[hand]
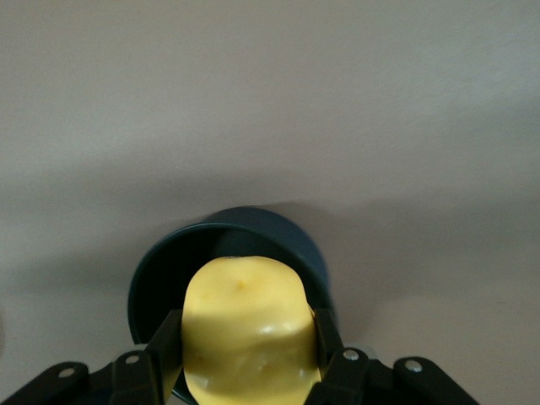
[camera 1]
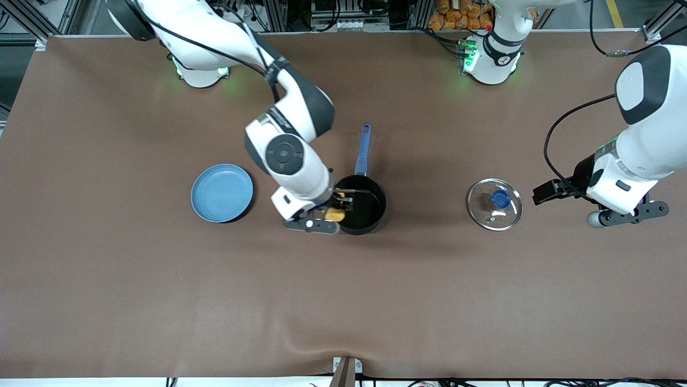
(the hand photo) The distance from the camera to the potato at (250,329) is 12.8 cm.
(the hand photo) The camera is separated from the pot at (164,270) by 30.6 cm.
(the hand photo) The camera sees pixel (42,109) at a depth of 33.8 cm.
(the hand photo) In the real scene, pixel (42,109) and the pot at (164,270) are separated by 21.5 cm, point to point.
